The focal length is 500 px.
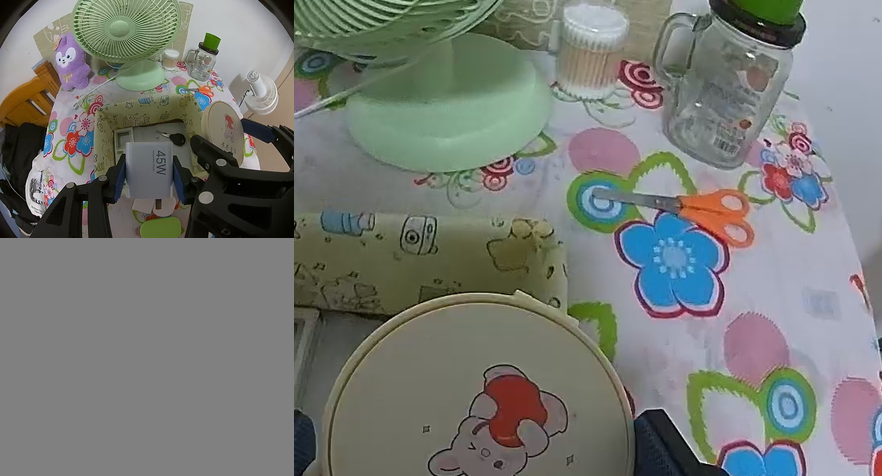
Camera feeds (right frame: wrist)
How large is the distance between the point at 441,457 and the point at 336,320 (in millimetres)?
212

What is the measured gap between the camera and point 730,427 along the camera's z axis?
287 mm

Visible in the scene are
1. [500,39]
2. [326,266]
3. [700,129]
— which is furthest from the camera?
[500,39]

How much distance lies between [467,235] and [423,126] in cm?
18.0

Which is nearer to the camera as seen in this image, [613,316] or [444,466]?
[444,466]

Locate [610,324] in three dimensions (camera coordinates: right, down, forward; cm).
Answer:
(1.5, 5.5, 31.3)

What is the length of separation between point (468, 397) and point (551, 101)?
0.350 metres

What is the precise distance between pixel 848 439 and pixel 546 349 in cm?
29.0

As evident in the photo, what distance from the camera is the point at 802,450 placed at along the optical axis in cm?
28.5

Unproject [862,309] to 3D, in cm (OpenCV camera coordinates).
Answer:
(22.9, 5.1, 35.8)

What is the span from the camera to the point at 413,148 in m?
0.357

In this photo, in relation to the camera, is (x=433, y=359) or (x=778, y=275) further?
(x=778, y=275)

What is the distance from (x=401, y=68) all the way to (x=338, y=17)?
0.145 metres

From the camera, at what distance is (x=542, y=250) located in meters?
0.221

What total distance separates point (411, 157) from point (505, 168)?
2.86 inches

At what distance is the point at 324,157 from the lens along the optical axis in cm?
35.6

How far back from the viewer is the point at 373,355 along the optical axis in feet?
0.332

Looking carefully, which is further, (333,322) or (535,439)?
(333,322)

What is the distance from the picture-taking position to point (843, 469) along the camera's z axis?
0.926 feet

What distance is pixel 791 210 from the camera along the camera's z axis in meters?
0.402

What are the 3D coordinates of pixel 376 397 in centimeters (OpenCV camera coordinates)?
(-4.6, 3.6, 9.8)

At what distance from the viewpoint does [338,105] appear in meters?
0.391

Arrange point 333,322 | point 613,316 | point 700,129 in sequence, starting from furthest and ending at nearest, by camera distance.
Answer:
point 700,129 > point 613,316 > point 333,322
